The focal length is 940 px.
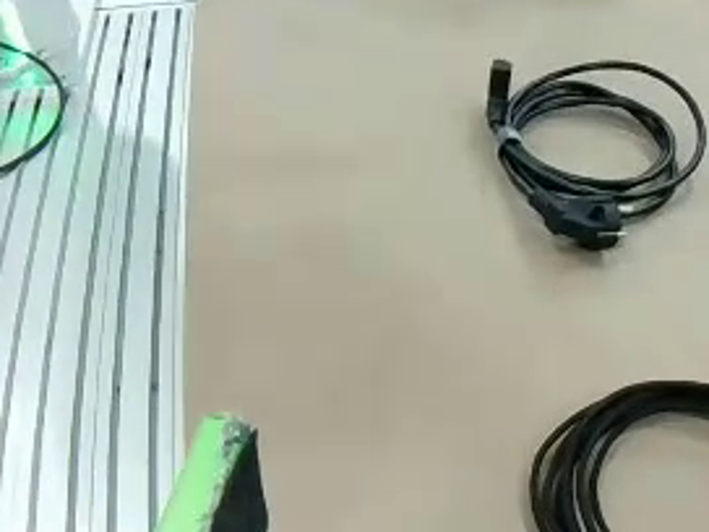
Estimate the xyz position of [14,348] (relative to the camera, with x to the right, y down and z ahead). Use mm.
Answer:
(-283, 70, 749)

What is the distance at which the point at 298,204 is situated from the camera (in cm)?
64.2

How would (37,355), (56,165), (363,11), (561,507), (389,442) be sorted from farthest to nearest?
(56,165) → (363,11) → (37,355) → (389,442) → (561,507)

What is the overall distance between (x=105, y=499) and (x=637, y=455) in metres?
0.371

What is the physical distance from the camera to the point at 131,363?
73.4 centimetres

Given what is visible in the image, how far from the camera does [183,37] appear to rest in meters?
1.090

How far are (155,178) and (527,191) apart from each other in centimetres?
41.4

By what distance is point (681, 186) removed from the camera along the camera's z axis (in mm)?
649

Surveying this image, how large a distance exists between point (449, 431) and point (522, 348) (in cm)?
7.4

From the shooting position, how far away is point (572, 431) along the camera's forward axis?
49.4 centimetres

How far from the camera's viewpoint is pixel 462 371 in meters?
0.536

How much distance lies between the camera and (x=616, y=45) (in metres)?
0.788

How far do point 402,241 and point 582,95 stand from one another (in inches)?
8.50

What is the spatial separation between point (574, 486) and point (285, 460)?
0.152 m

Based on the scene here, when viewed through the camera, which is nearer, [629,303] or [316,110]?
[629,303]

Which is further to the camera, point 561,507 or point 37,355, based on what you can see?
point 37,355

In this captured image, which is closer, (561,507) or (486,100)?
(561,507)

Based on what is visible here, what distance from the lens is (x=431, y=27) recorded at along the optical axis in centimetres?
80.8

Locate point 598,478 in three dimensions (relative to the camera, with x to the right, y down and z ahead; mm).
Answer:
(124, 112, 473)

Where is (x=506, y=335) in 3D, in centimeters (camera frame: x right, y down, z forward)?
(9.0, 4.2, 55.6)

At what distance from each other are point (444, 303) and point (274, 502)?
0.169 metres

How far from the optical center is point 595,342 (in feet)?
1.802

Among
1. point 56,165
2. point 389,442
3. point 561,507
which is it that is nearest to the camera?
point 561,507
